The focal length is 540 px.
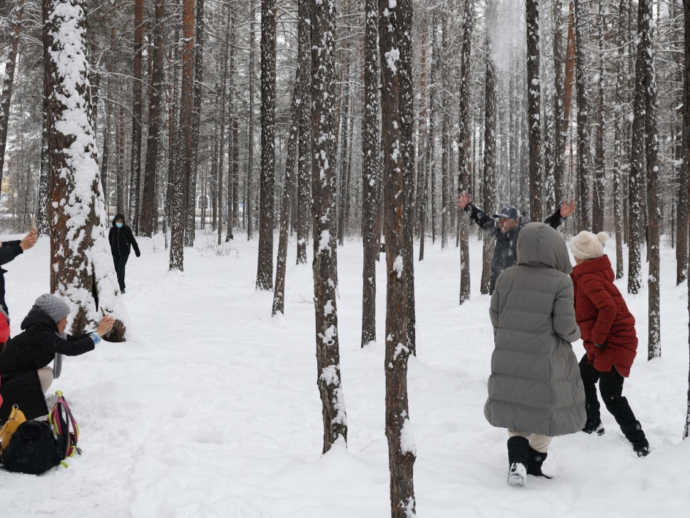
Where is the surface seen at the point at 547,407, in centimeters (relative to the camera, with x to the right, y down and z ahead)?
(137, 100, 375)

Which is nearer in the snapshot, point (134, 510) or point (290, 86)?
point (134, 510)

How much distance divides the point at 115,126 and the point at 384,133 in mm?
31598

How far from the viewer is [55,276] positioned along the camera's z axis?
6.17 meters

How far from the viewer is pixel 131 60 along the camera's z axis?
19.6m

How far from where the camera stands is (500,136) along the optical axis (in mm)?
42014

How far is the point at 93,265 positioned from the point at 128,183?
100ft

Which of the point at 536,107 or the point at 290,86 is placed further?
the point at 290,86

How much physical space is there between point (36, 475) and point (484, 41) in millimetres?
14006

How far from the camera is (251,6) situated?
1968 cm

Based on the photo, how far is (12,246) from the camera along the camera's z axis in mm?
5477

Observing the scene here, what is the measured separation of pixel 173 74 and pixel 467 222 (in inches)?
572

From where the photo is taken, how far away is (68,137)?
6.26 meters

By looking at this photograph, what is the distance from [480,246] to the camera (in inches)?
1076

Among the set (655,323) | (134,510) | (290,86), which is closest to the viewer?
(134,510)

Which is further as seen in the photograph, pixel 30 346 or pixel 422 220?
pixel 422 220

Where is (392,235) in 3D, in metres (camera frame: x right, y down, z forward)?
(0.25, -0.13, 2.86)

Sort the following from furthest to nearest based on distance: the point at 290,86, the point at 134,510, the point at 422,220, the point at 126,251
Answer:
the point at 290,86
the point at 422,220
the point at 126,251
the point at 134,510

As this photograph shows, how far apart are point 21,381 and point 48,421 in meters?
0.47

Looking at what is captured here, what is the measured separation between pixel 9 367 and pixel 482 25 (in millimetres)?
28572

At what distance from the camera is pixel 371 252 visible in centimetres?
768

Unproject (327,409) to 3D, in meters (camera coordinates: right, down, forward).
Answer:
(-0.14, 1.13, 4.05)

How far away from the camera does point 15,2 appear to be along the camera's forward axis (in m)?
15.0
